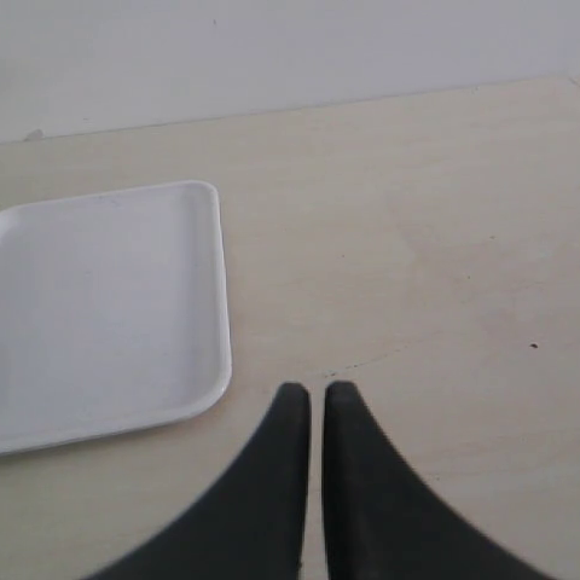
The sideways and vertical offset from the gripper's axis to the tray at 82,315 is 15.6 cm to the left and 9.6 cm down.
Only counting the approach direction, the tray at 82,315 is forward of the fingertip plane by 26.1 cm.
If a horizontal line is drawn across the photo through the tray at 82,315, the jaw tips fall below it.
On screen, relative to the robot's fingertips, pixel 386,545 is lower.
